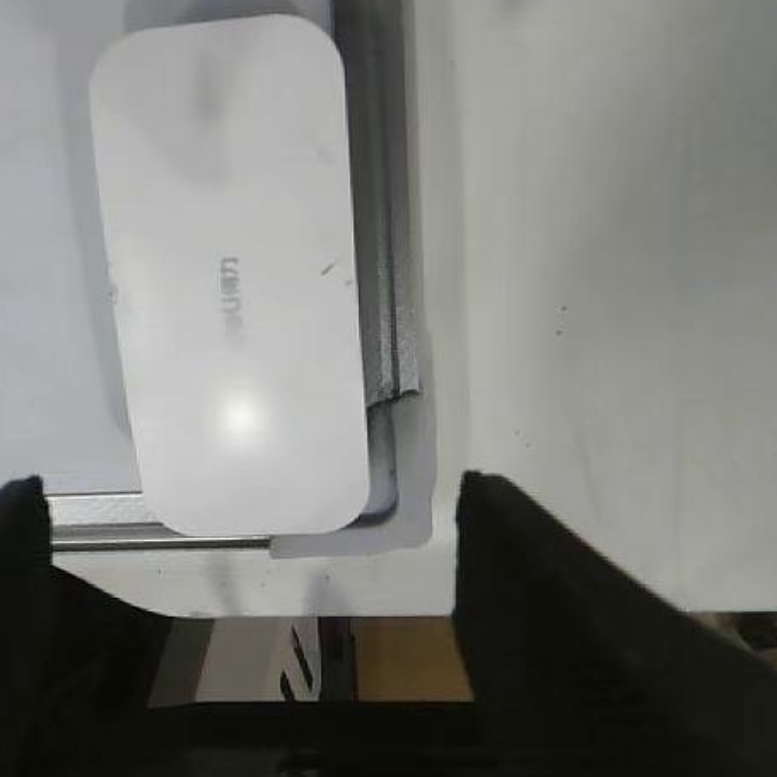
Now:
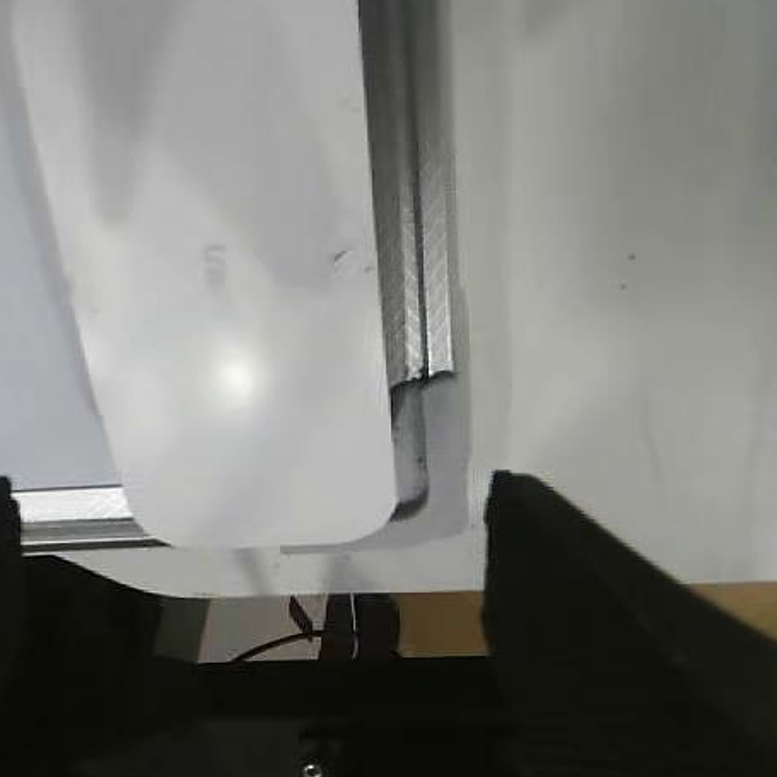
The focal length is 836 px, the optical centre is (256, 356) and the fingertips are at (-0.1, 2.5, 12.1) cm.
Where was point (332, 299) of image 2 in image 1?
[320, 307]
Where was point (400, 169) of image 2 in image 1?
[377, 228]
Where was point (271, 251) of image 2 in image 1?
[273, 265]
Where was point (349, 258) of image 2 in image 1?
[334, 272]
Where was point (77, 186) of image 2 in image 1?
[123, 203]
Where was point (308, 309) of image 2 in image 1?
[300, 317]
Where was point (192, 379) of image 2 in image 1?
[204, 378]
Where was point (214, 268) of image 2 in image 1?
[227, 277]
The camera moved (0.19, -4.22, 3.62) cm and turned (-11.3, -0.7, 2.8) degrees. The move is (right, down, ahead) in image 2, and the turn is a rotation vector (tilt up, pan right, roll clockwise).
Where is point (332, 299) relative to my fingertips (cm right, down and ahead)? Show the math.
In image 1: (320, 307)
Lens distortion: small
Corrected for the turn = (320, 307) rotated by (11.3, 0.7, -2.8) degrees = (326, 134)
Shift in y = 134 - 299 = -165 px
Pixels from centre = 134 - 356 = -222 px
Depth = (focal length × move down - pixels from centre × move ahead) / shift = (836 × (-4.22) - (-222) × 3.62) / (-165) = (-3527.92 - (-803.64)) / (-165) = -2724.28 / (-165) = 16.5 cm
Right of the camera = (x - centre x) × depth / focal length = (332 - 256) × 16.5 / 836 = 1.5 cm
Down from the camera = (y - centre y) × depth / focal length = (299 - 356) × 16.5 / 836 = -1.1 cm
From the fingertips = (right, down, depth) - fingertips = (1.5, -1.1, 16.5) - (-0.1, 2.5, 12.1) = (1.6, -3.6, 4.4) cm
Between the fingers? no
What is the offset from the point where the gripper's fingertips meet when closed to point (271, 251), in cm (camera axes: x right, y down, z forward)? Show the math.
In image 1: (273, 265)
Lens distortion: small
Corrected for the turn = (273, 265) rotated by (11.3, 0.7, -2.8) degrees = (275, 91)
Shift in y = 91 - 251 = -160 px
Pixels from centre = 91 - 356 = -265 px
Depth = (focal length × move down - pixels from centre × move ahead) / shift = (836 × (-4.22) - (-265) × 3.62) / (-160) = (-3527.92 - (-959.3)) / (-160) = -2568.62 / (-160) = 16.1 cm
Right of the camera = (x - centre x) × depth / focal length = (271 - 256) × 16.1 / 836 = 0.3 cm
Down from the camera = (y - centre y) × depth / focal length = (251 - 356) × 16.1 / 836 = -2.0 cm
From the fingertips = (right, down, depth) - fingertips = (0.3, -2.0, 16.1) - (-0.1, 2.5, 12.1) = (0.4, -4.5, 4.0) cm
Between the fingers? no
